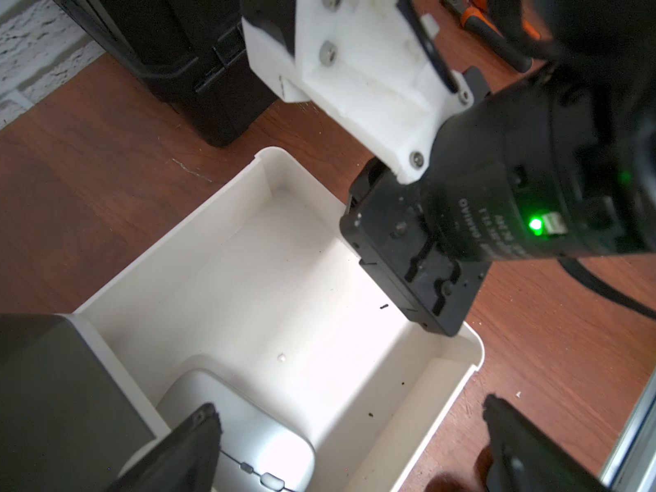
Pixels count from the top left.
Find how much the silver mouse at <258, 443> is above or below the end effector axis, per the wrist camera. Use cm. down 16 cm
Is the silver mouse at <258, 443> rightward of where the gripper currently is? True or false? false
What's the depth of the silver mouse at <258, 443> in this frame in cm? 24 cm
